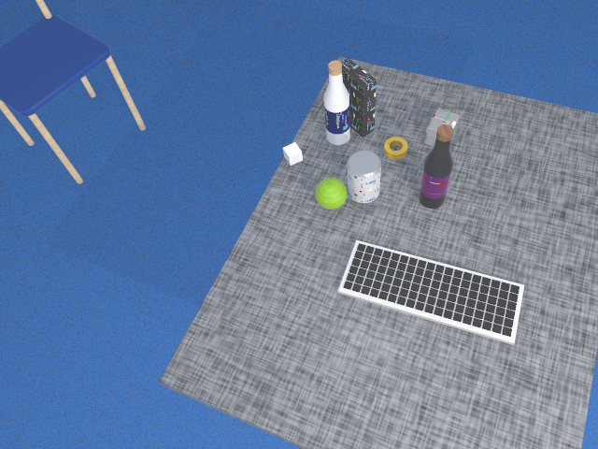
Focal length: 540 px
Q1. Find the distance between the can at (363, 176) and the camera. In meters, please. Leave out the unit.
A1. 1.17

Q2. how far away is the bottle at (437, 169) from the camera in this shot
In meters, please. Leave out the unit.
A2. 1.12

Q3. Please verify whether the lens is less than 2 meters from the box at (360, 97).
A3. yes

Q4. the depth at pixel (365, 79)? In meters, please. Leave out the unit.
A4. 1.23

Q5. I wonder if pixel (396, 265) is further away from the camera than pixel (60, 207).
A5. no

Q6. Based on this photo, what's the distance between pixel (92, 348) and the box at (360, 97)? In meters, please. Leave out the unit.
A6. 1.37

Q7. How far is pixel (505, 297) from me, looking through this camera? In meters, please. Leave out the unit.
A7. 1.09

